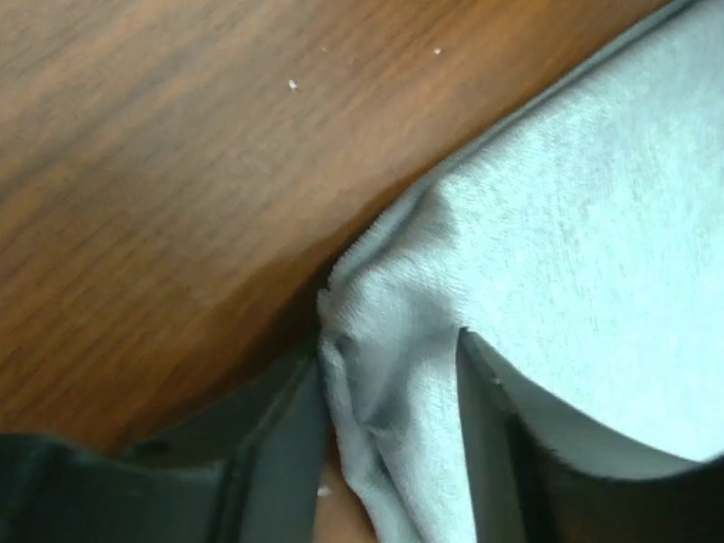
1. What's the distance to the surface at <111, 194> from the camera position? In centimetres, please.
The camera is 12.0 cm from the surface at <111, 194>.
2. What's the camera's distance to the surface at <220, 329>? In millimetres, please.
Approximately 138 mm.
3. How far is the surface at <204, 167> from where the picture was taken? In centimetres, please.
Close to 13.0 cm.
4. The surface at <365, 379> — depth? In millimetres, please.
Close to 138 mm.
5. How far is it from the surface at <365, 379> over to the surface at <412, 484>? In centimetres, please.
Around 3.5 cm, point to point.
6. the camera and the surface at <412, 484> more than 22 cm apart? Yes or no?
No.
